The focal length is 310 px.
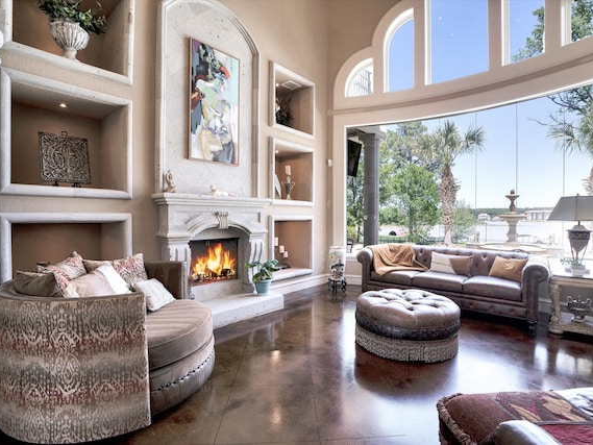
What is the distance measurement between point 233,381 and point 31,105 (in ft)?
11.3

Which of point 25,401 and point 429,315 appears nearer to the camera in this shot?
point 25,401

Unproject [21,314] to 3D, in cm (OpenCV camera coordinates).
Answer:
(-152, 51, 181)

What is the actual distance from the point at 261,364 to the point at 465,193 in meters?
4.91

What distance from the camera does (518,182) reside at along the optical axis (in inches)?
200

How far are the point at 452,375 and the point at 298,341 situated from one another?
1.48 meters

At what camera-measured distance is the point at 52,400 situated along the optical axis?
5.85 feet

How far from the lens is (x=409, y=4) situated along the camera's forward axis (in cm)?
543

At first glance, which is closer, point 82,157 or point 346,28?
point 82,157

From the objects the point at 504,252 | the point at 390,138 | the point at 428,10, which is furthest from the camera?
the point at 390,138

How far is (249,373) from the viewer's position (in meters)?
2.61

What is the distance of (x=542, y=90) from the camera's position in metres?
4.15

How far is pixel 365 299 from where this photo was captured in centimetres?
320

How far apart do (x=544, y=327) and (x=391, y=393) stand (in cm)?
272

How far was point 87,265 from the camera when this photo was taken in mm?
2668

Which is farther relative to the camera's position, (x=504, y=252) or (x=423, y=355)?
(x=504, y=252)

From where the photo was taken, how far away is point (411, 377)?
250 centimetres

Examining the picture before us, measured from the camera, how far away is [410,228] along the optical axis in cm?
646

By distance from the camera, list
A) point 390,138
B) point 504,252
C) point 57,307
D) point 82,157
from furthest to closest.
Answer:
point 390,138 → point 504,252 → point 82,157 → point 57,307

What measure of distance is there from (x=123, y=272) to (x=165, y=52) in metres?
2.62

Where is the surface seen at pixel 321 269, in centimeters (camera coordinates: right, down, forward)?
(51, 93, 615)

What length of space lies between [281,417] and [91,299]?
137cm

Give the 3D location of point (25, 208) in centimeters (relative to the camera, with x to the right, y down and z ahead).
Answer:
(-238, -12, 287)
